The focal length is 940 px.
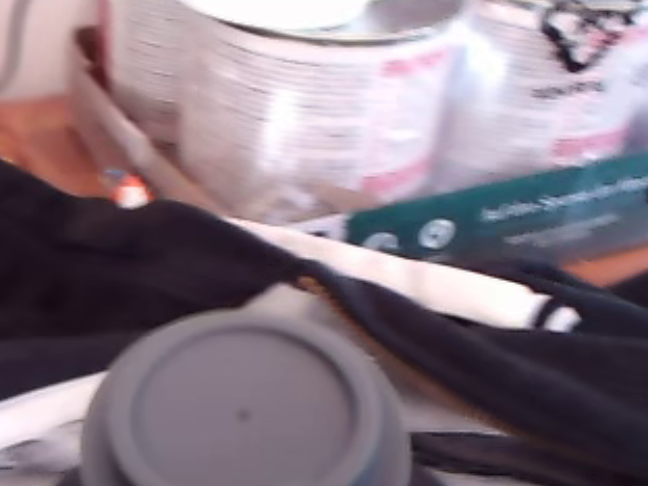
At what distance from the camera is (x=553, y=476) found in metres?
0.297

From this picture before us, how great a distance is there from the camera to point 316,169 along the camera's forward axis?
0.331 meters

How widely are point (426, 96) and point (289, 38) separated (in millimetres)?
59

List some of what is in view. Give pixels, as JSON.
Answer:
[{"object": "grey coffee capsule", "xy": [248, 457]}]

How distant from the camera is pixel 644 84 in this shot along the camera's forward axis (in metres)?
0.398

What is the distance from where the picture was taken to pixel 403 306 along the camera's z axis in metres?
0.282

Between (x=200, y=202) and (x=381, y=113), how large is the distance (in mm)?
73

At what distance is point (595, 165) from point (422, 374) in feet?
0.539

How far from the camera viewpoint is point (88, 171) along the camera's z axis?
439mm

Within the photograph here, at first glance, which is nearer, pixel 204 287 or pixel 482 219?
pixel 204 287

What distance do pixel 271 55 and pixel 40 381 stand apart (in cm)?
12.9

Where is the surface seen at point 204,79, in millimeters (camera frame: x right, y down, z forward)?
(-42, -58, 332)

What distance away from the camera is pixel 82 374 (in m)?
0.269

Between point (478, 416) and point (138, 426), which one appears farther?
point (478, 416)

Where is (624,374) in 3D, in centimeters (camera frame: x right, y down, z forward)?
(8.5, 3.8, 28.3)

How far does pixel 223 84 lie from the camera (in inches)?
12.79

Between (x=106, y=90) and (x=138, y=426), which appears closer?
(x=138, y=426)

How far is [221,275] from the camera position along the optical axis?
289mm
